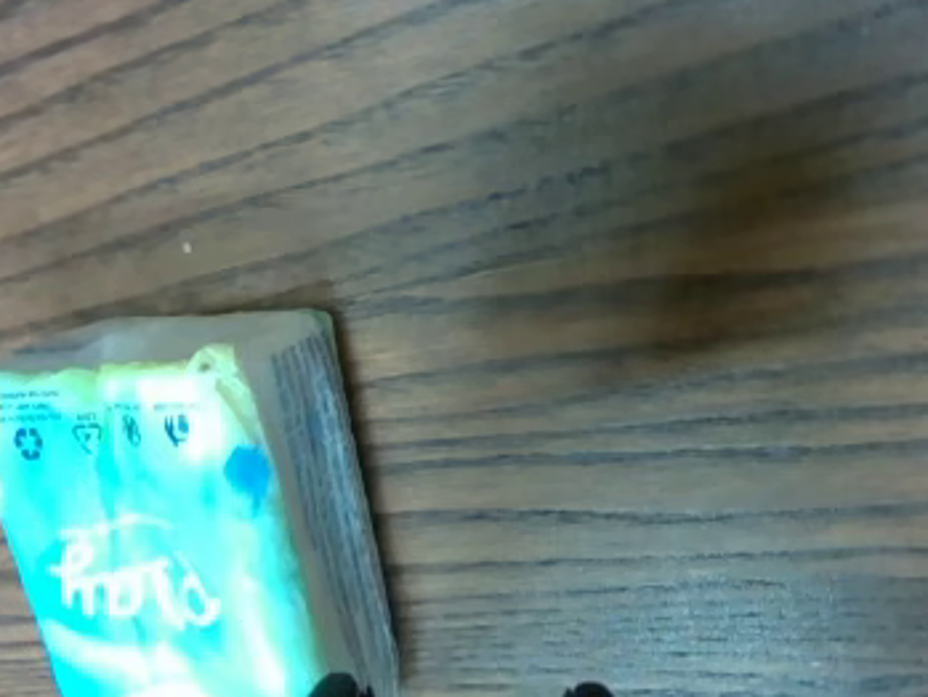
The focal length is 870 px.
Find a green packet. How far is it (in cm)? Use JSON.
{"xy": [158, 426], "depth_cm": 11.2}
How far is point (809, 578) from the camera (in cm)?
13.0
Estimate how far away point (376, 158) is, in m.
0.122
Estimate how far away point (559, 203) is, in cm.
11.9
